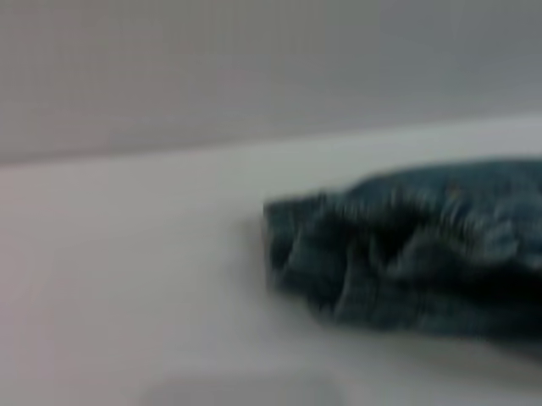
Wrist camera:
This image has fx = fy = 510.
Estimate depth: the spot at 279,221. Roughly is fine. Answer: Estimated at 33 cm.
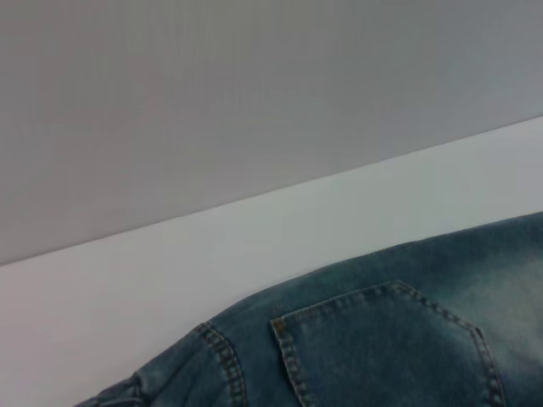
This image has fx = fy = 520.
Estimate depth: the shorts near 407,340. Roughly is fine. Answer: Estimated at 34 cm.
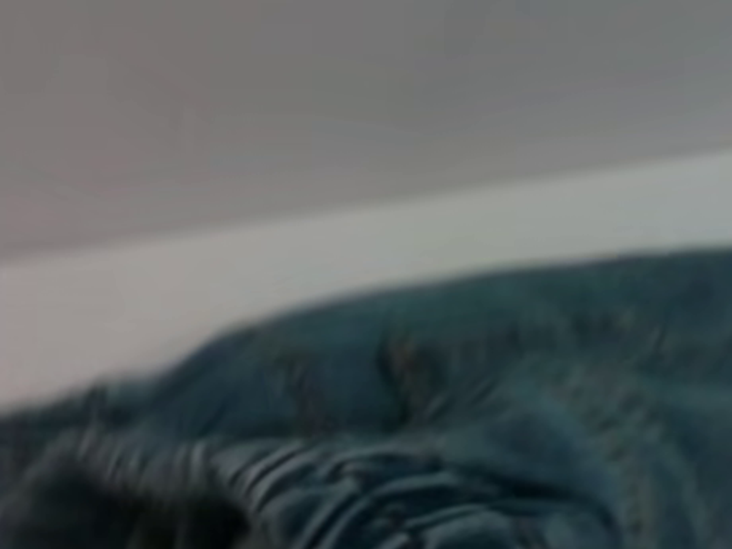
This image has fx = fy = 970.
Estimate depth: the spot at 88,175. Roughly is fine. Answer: Estimated at 32 cm.
